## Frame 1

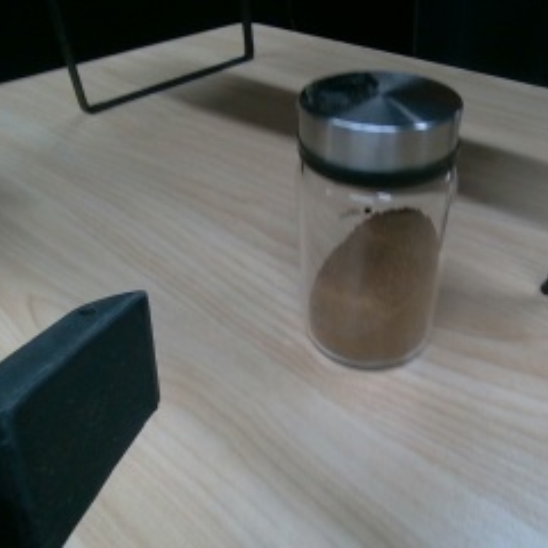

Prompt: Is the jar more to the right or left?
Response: right

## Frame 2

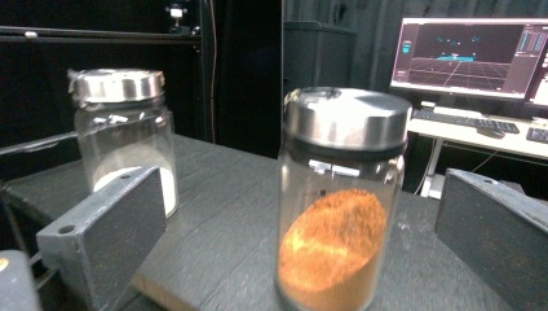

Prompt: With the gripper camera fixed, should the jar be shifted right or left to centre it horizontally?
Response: right

